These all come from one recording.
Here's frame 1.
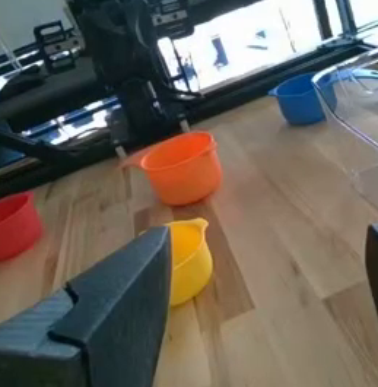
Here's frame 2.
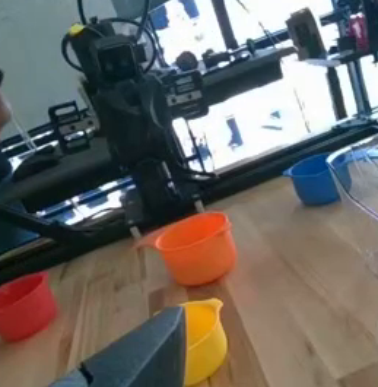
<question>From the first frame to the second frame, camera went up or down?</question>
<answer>up</answer>
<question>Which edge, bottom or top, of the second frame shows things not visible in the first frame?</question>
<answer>top</answer>
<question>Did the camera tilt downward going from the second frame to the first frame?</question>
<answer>yes</answer>
